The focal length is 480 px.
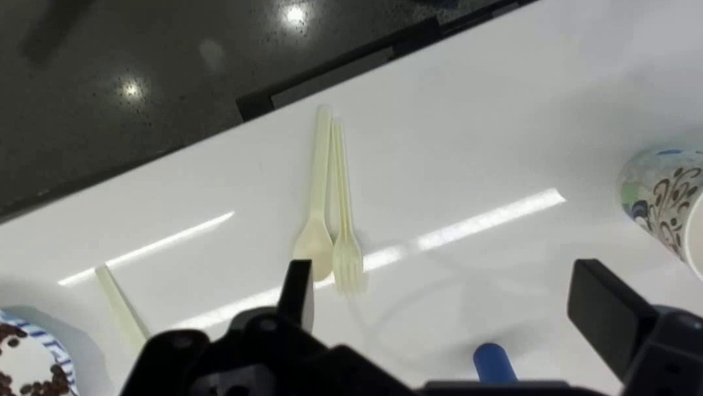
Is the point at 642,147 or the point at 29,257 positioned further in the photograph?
the point at 29,257

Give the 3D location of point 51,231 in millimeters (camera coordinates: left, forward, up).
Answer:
(263, 422, -29)

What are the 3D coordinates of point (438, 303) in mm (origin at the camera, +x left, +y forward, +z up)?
(-76, 418, -93)

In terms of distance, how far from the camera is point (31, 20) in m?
1.26

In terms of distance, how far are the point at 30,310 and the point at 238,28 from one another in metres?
0.95

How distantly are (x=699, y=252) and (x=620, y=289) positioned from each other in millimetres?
236

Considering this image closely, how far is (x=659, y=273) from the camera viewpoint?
1.316 feet

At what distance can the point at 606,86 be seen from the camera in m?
0.37

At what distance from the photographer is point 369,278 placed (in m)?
0.42

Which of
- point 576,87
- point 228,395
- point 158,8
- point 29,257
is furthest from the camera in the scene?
point 158,8

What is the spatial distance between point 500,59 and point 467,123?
0.05 m

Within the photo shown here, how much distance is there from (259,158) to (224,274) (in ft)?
0.36

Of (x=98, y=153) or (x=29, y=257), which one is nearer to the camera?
(x=29, y=257)

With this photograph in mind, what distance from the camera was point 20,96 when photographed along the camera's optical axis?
131.2cm

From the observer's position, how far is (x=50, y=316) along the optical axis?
44.2 centimetres

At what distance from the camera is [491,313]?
41.8 centimetres

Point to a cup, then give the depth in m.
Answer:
(665,193), 0.310 m

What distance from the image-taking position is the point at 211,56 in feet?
4.11
